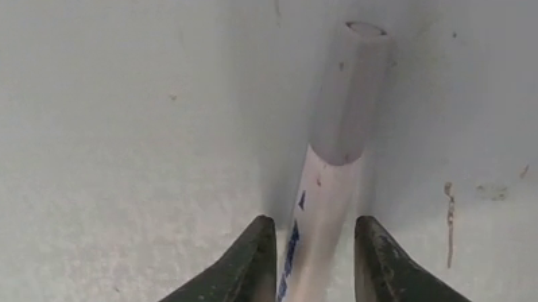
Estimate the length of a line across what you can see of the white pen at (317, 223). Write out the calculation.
Actual size ≈ 1.3 cm
Endpoints: (293, 217), (341, 229)
Size in the image = √((341 - 293)² + (229 - 217)²) = 49 px
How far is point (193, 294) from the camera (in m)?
0.094
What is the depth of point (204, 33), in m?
0.131
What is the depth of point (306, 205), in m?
0.145
